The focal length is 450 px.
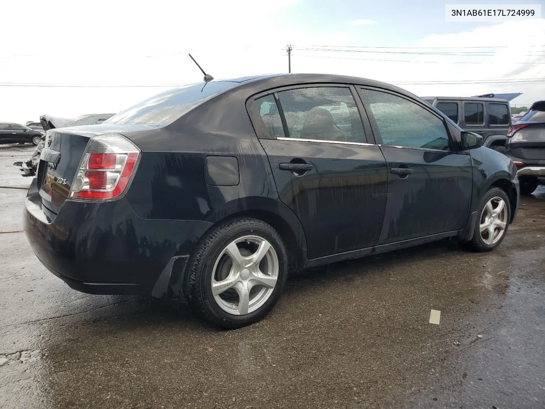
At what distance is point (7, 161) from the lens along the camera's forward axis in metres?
17.7

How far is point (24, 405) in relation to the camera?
6.96 feet

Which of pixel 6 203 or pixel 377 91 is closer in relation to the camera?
pixel 377 91

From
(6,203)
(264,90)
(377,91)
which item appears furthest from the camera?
(6,203)

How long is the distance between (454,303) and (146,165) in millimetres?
2382

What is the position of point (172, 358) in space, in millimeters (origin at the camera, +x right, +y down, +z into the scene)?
(-567, 872, 2533)

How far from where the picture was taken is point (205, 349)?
2.62 meters

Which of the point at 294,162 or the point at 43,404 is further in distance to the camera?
the point at 294,162

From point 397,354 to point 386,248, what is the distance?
120cm

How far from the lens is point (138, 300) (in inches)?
131

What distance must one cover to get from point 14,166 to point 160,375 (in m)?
15.3

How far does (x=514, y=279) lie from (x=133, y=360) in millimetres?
3110

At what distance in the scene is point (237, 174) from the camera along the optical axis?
2.73 m

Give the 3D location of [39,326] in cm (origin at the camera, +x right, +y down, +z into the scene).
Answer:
(-154, 80, 295)

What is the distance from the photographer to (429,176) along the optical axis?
374cm

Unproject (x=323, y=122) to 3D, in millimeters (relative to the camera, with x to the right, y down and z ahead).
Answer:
(372, -592, 3236)

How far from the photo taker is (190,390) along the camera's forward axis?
2232mm

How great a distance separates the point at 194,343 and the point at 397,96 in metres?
2.55

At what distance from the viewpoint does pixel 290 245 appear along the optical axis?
309 centimetres

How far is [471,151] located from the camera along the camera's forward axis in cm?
419

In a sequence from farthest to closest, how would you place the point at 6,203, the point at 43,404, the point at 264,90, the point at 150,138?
the point at 6,203, the point at 264,90, the point at 150,138, the point at 43,404

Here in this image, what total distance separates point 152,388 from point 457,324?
1958 mm

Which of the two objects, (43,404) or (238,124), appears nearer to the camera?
(43,404)
